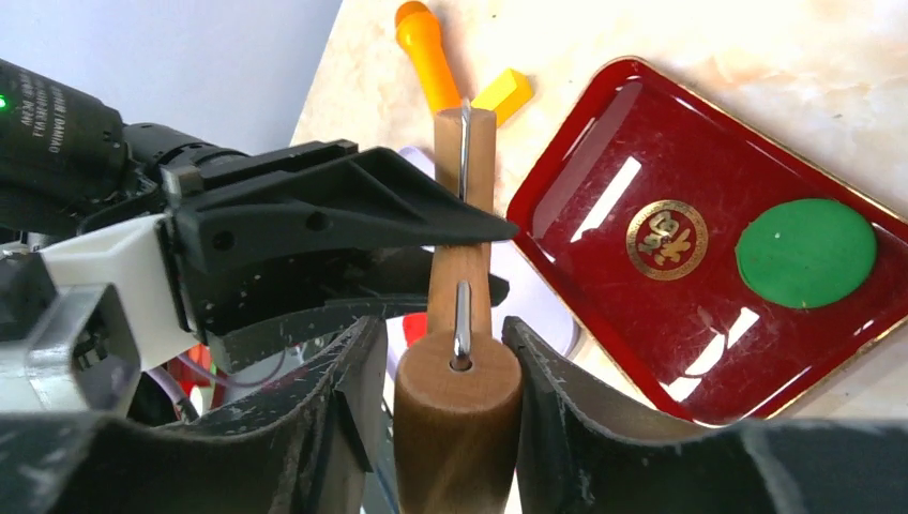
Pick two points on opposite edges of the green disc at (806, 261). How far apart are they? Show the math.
Real size ≈ 6.0 cm
Edges: (806, 199), (806, 307)
Size in pixels = 307 - 199 = 108 px
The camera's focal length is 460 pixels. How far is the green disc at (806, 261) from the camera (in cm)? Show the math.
Distance from the camera = focal length · real size / size in pixels = 460 · 6.0 / 108 = 25.6 cm
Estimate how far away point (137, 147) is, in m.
0.215
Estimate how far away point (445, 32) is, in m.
0.507
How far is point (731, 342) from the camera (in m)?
0.285
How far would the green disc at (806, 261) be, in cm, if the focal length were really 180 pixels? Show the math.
Distance from the camera = focal length · real size / size in pixels = 180 · 6.0 / 108 = 10.0 cm
